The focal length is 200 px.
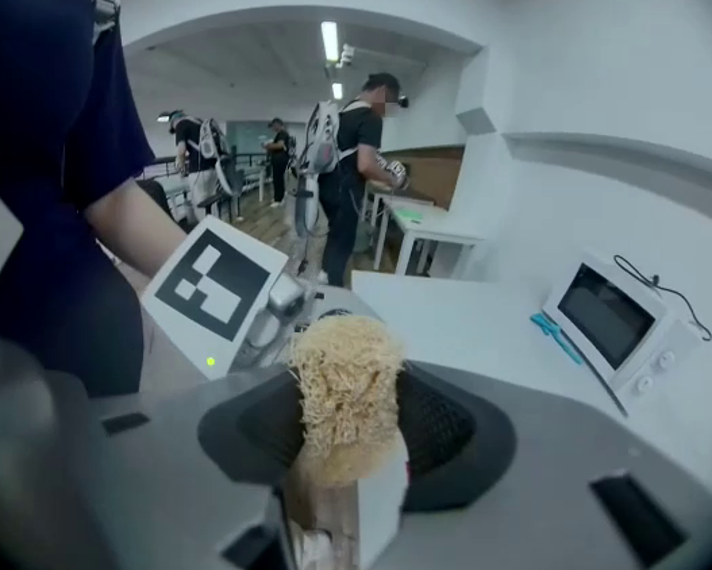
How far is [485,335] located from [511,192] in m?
1.25

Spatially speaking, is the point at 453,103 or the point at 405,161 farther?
the point at 405,161

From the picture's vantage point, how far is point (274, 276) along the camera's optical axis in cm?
13.6

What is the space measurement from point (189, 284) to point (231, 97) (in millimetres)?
5228

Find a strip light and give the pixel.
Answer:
(330, 39)

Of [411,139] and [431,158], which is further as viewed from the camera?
[411,139]

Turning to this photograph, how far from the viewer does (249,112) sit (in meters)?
3.11

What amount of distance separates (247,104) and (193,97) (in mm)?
1150

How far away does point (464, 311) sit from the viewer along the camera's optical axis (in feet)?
1.71

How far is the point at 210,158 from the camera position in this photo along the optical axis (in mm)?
1501

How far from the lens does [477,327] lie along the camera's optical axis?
47.3cm

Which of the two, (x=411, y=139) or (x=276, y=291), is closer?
(x=276, y=291)

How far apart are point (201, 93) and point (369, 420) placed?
5374mm

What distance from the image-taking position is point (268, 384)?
0.255ft

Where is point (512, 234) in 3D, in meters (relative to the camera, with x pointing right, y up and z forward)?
(1.052, 0.312, 1.139)

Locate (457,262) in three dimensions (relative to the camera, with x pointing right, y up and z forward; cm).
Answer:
(80.4, 16.4, 151.4)

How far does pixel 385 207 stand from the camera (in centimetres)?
168.3

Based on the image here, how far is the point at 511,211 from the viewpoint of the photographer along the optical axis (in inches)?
44.72
